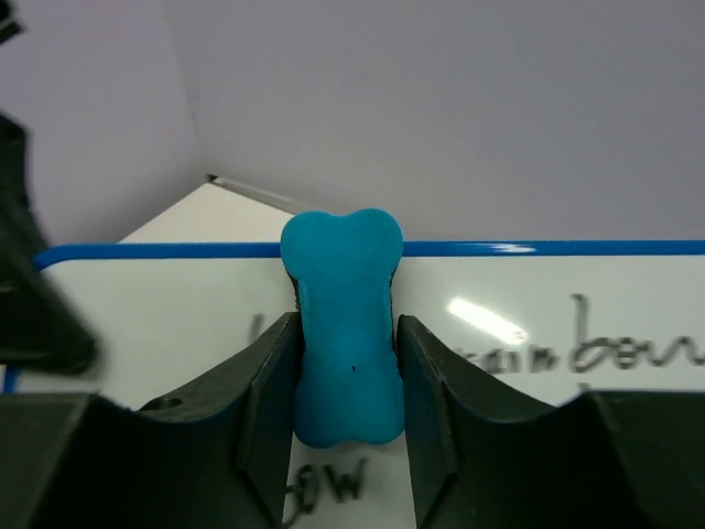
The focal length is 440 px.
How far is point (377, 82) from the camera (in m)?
0.579
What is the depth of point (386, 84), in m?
0.575
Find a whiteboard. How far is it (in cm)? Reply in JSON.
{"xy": [613, 291], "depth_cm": 16.2}
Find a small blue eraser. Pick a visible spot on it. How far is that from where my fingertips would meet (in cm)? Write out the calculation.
Where the fingertips would meet: pixel (341, 317), depth: about 14.9 cm
Small blue eraser: pixel (342, 259), depth: about 13.2 cm
Ahead = object depth - fingertip depth = 13.2 - 14.9 = -1.7 cm
Right of the fingertips: about 0.0 cm
Down from the fingertips: about -2.0 cm
Total distance = sqrt(ahead^2 + right^2 + down^2) = sqrt((-1.7)^2 + 0.0^2 + (-2.0)^2) = 2.6 cm
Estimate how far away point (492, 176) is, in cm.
57.7
